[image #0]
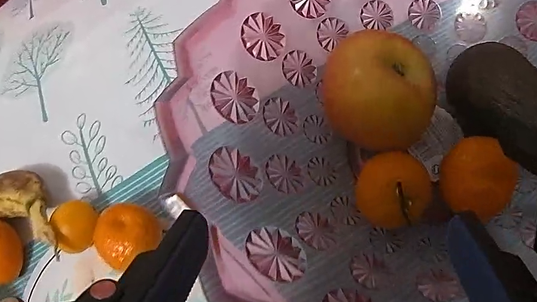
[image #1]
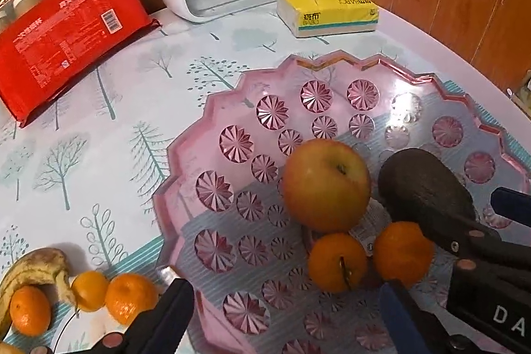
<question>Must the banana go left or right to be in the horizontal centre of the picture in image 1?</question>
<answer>right</answer>
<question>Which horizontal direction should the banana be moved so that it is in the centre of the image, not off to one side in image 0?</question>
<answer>right</answer>
